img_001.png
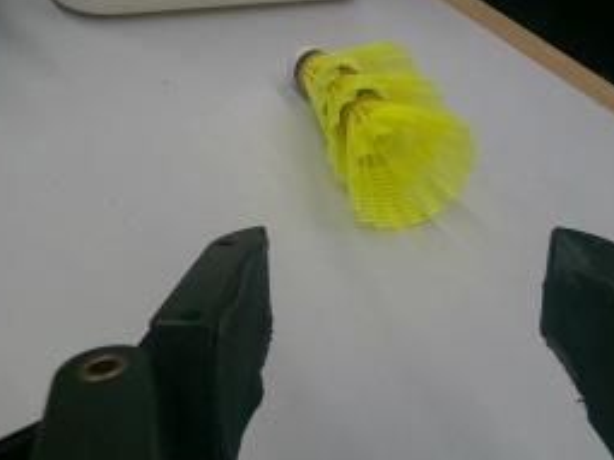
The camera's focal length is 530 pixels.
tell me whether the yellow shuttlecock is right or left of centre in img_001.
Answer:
right
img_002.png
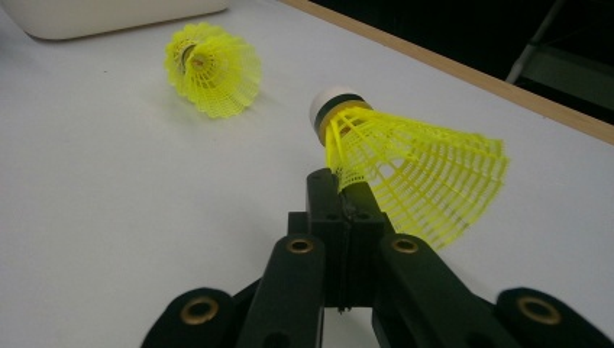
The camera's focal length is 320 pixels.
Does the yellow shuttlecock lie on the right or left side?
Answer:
left
